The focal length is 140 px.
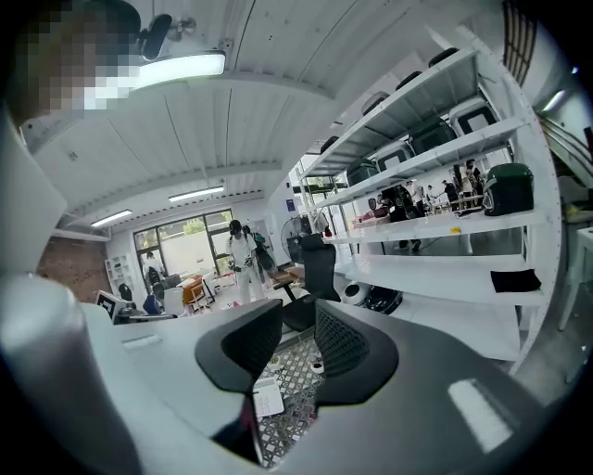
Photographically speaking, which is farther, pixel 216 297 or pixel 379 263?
pixel 216 297

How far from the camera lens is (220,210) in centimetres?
437.6

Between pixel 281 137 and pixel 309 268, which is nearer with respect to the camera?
pixel 309 268

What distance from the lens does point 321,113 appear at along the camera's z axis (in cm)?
167.0

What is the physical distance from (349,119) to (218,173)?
5.530 m

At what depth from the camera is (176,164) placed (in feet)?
6.123

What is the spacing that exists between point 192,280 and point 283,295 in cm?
201.2

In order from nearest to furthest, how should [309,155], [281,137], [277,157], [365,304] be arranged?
[365,304] < [281,137] < [277,157] < [309,155]

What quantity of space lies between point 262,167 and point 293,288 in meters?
2.654

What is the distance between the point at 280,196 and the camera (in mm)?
5187

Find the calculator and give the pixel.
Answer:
[268,398]

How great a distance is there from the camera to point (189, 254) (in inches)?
146.36

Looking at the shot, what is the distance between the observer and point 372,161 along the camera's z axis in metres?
1.080

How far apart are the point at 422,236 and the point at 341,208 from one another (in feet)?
4.455

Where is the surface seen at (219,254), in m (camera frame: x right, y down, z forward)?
(-2.551, 0.713, 4.232)

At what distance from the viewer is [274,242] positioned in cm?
463.6

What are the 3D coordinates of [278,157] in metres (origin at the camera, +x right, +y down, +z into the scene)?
(-0.404, -1.698, 2.889)

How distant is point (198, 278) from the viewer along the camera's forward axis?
254.1 cm
